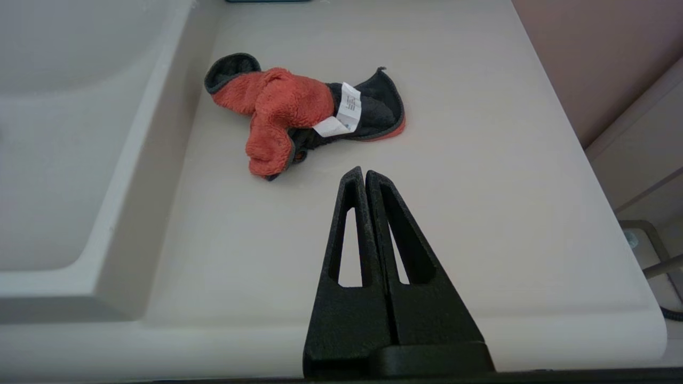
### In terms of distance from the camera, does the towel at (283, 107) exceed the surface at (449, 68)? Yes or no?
No

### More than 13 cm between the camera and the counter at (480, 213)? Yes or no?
Yes

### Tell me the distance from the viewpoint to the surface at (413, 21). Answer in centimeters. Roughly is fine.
~40 cm

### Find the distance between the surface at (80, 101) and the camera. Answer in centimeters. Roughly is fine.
~42 cm

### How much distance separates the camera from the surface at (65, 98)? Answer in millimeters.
~432 mm

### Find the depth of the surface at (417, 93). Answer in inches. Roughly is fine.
~14 in

